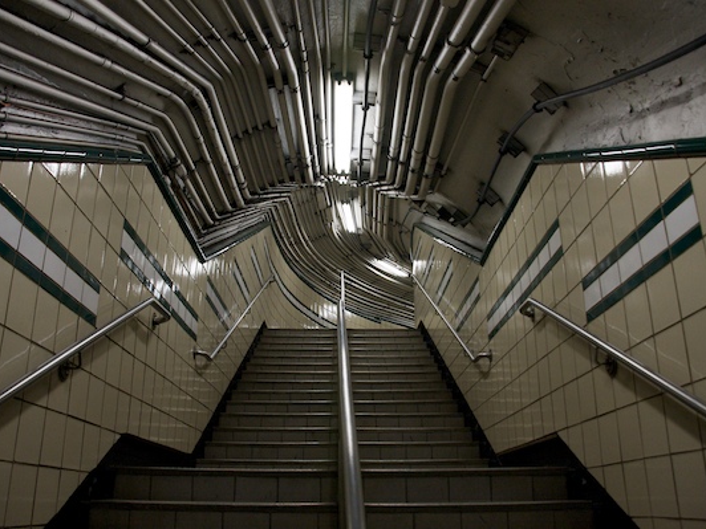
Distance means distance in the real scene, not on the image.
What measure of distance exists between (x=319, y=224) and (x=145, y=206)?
6524mm

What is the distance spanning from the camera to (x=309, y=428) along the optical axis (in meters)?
4.93

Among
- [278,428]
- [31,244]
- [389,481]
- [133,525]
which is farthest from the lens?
[278,428]

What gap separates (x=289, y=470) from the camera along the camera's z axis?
3.48 m

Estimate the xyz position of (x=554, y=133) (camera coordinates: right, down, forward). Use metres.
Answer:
(1.27, -0.83, 3.82)

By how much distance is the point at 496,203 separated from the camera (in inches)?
201

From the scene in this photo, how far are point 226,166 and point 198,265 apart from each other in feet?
3.71

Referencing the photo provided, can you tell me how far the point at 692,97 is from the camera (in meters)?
2.42

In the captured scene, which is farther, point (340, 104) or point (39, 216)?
point (340, 104)

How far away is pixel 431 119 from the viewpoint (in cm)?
534

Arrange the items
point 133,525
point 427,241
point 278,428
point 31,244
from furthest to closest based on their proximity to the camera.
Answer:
point 427,241 > point 278,428 > point 133,525 > point 31,244

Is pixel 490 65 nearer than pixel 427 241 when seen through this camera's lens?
Yes

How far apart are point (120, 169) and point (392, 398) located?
352 cm

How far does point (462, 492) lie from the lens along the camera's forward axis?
3495 millimetres

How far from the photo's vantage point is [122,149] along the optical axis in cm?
372

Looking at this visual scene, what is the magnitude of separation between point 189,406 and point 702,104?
3873 mm

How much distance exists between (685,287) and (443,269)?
498 centimetres

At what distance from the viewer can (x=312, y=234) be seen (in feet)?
34.6

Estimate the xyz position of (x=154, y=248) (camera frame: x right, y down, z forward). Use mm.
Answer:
(-1321, -106, 4019)

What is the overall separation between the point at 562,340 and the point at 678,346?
3.90 feet

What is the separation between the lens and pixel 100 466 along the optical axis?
312 centimetres

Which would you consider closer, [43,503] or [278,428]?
[43,503]

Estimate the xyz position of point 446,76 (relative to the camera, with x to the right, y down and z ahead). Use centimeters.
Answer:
(73, -146, 470)
